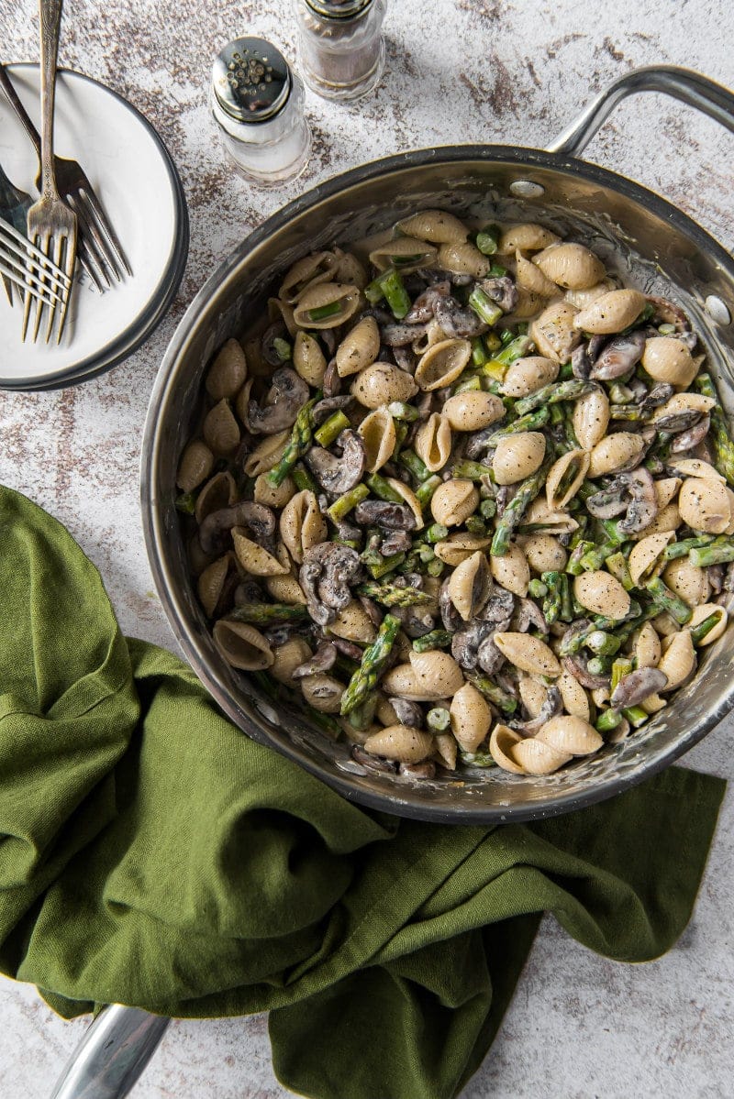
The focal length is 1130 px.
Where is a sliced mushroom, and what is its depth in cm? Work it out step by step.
Pixel: (328, 579)
Endpoints: (319, 624), (336, 543)
Span in the image = √((336 − 319)² + (624 − 543)²) = 83 px
True span ≈ 3.8 cm
Distance = focal length × true span / span in the image = 1130 × 3.8 / 83 = 51.7 cm
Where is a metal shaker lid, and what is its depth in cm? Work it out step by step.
Pixel: (251, 81)
Endpoints: (244, 38), (258, 121)
Span in the image = √((258 − 244)² + (121 − 38)²) = 84 px
True span ≈ 3.6 cm
Distance = focal length × true span / span in the image = 1130 × 3.6 / 84 = 48.4 cm
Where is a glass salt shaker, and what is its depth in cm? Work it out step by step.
Pixel: (260, 111)
Endpoints: (239, 38), (281, 181)
Span in the image = √((281 − 239)² + (181 − 38)²) = 149 px
True span ≈ 6.5 cm
Distance = focal length × true span / span in the image = 1130 × 6.5 / 149 = 49.3 cm
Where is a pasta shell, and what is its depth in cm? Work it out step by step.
Pixel: (570, 266)
Endpoints: (534, 256), (603, 275)
Span in the image = √((603 − 534)² + (275 − 256)²) = 72 px
True span ≈ 3.3 cm
Distance = focal length × true span / span in the image = 1130 × 3.3 / 72 = 51.8 cm
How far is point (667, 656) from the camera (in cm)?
51.3
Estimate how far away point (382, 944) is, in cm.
51.1
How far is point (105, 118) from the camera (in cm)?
52.5
